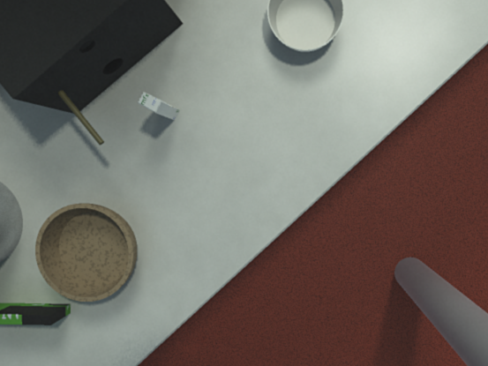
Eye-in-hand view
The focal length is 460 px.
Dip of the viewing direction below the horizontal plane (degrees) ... 82
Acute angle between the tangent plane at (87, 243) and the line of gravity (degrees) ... 90
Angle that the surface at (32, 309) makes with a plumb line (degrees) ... 0
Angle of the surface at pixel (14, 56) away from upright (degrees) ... 90
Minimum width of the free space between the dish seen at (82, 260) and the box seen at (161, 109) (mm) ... 111
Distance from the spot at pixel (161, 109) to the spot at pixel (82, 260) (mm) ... 192
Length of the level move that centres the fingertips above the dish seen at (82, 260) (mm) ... 205
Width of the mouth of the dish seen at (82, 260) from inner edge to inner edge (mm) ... 92
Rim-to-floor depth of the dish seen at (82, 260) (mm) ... 27
